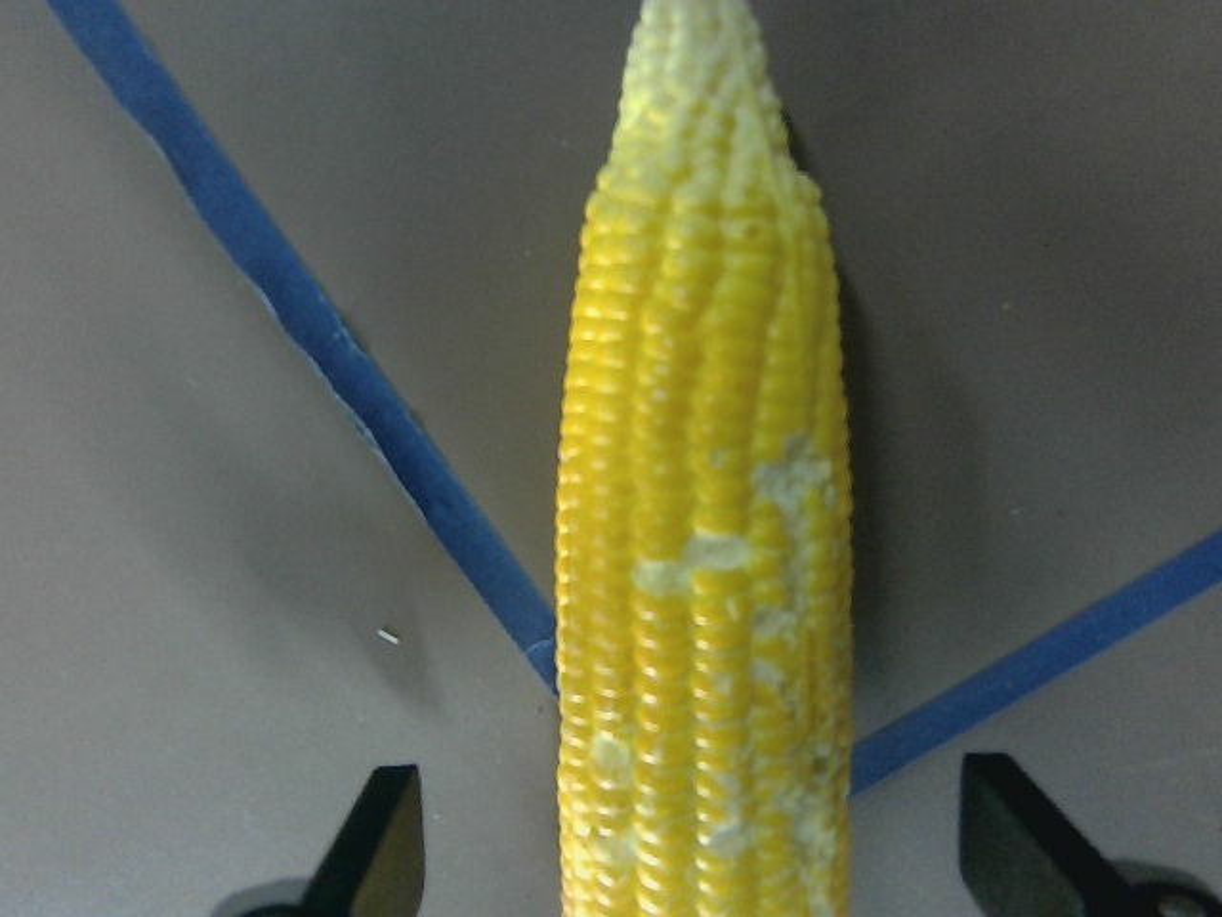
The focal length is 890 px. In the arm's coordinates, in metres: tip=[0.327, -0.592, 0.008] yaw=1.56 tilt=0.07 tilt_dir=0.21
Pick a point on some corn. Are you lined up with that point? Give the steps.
Corn: at (707, 660)
Where the gripper would land: (684, 779)
Gap right in the image ≈ 0.001 m
Gap up in the image ≈ 0.034 m
Image right, in the arm's axes = (cos(yaw), sin(yaw)) = (cos(1.56), sin(1.56)) = (0.011, 1.000)
Image up, in the arm's axes = (-sin(yaw), cos(yaw)) = (-1.000, 0.011)
Move = gap right × image right + gap up × image up = 0.001 × (0.011, 1.000) + 0.034 × (-1.000, 0.011) = (-0.034, 0.001) m
Target = tip + move = (0.327, -0.592) + (-0.034, 0.001) = (0.293, -0.591) m
Distance to move = √((-0.034)² + 0.001²) = 0.034 m
Lined up (within 0.02 m)? 0.034 ≥ 0.02, so no
